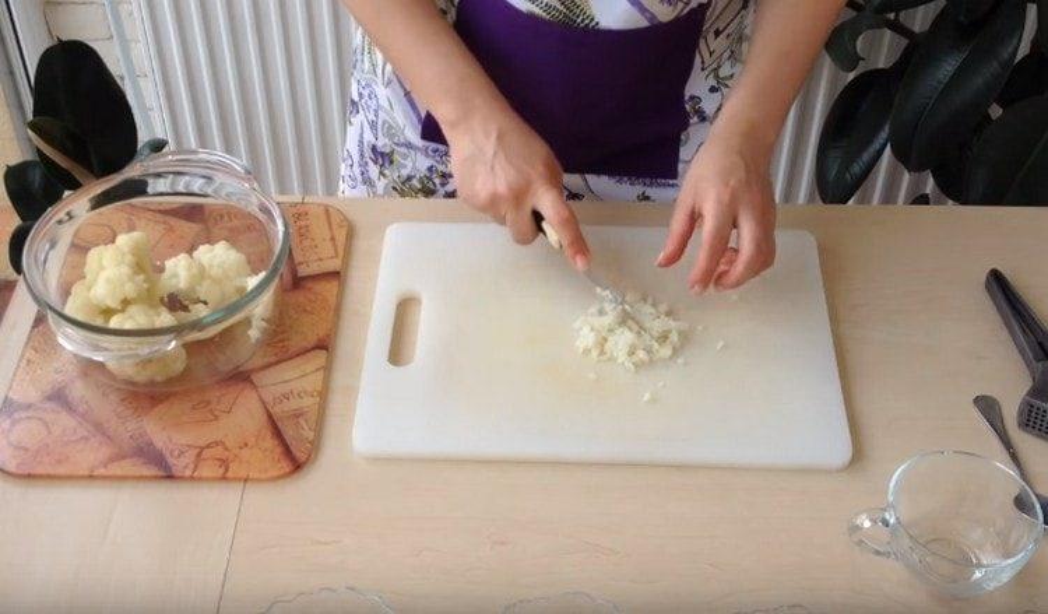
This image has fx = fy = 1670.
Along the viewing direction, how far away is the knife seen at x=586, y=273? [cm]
I'd estimate 145 centimeters.
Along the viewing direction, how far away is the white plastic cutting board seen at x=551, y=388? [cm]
I'd estimate 135 centimeters.
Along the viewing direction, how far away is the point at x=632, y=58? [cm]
I'd estimate 153 centimeters.
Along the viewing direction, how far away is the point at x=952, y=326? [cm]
I'd estimate 142 centimeters.
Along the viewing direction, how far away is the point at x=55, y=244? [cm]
I'd estimate 140 centimeters.
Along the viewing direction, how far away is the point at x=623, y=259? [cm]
I'd estimate 148 centimeters.
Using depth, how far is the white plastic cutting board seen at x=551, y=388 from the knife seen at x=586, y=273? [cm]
~14 centimeters
